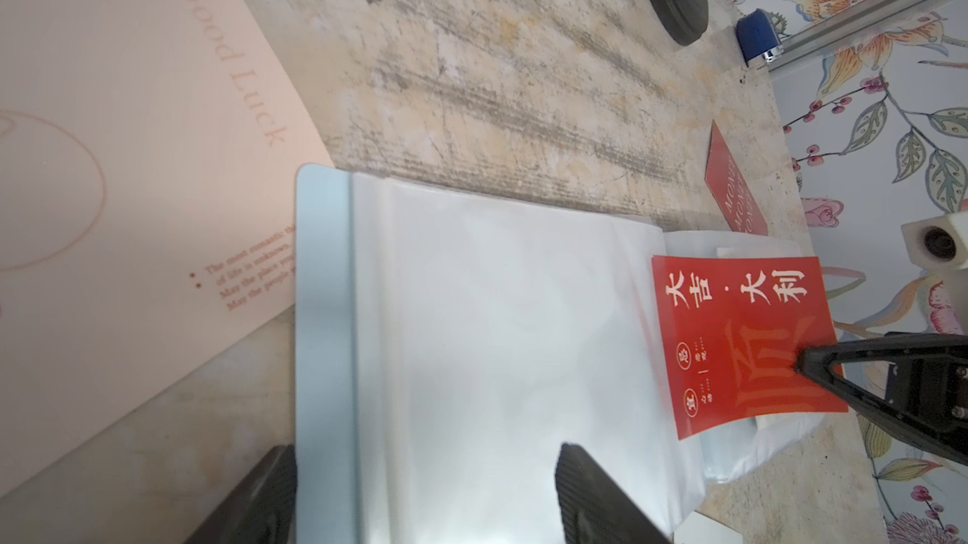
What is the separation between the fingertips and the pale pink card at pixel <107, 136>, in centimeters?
10.8 centimeters
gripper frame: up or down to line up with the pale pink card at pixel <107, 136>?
up
